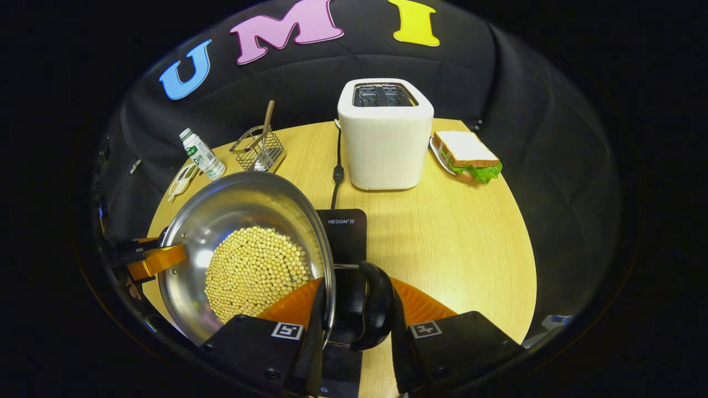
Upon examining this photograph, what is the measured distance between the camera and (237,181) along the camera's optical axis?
0.589 feet

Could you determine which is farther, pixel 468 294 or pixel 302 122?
pixel 302 122

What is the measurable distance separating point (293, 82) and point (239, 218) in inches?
21.93

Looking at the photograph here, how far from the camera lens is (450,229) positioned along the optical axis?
0.809 feet

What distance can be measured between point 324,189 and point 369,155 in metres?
0.14

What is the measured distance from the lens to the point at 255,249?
194 mm

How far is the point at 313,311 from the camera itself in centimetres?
8.1

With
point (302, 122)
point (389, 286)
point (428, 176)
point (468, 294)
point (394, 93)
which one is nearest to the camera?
point (389, 286)

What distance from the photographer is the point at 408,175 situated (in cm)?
26.2

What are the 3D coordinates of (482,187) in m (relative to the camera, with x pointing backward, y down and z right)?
(-0.281, -0.034, 0.249)

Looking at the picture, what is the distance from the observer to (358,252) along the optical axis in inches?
7.84

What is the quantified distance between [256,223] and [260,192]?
0.06 m

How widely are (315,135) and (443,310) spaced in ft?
1.65

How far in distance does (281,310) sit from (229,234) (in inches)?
7.52

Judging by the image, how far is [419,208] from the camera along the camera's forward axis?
27.7cm

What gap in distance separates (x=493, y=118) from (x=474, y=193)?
628 millimetres

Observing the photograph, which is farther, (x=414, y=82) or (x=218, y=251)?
(x=414, y=82)

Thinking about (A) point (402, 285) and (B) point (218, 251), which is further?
(B) point (218, 251)

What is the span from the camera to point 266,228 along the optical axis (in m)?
0.21

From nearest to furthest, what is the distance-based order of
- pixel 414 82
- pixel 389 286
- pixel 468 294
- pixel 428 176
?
pixel 389 286 → pixel 468 294 → pixel 428 176 → pixel 414 82

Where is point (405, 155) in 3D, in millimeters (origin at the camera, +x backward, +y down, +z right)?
(-224, -73, 68)

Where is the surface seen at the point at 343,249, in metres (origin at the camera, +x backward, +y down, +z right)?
(-0.203, 0.062, -0.014)

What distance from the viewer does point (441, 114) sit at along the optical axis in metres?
0.60
